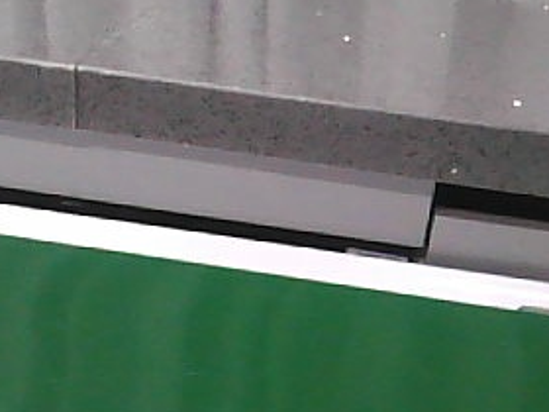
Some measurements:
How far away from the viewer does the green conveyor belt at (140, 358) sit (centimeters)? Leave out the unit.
34.6
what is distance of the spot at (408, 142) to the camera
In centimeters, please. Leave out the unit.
57.0
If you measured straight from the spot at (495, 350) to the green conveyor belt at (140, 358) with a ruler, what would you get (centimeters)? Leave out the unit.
13.7
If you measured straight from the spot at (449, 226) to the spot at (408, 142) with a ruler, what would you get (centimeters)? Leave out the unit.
6.8
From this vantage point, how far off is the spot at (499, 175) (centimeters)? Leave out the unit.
57.0
